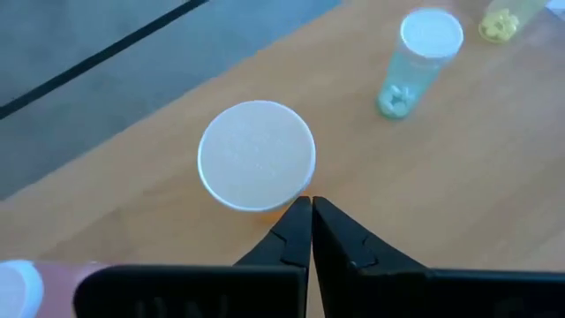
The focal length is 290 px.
Direction check: does moving the bottle at (430, 39) to the white cap at (258, 147) mean going left or right in the image? left
Direction in the image for moving the white cap at (258, 147) to the bottle at (430, 39)? Answer up or down. up
Check this for me: is the white cap at (258, 147) narrower than 30 millimeters? Answer yes or no. no
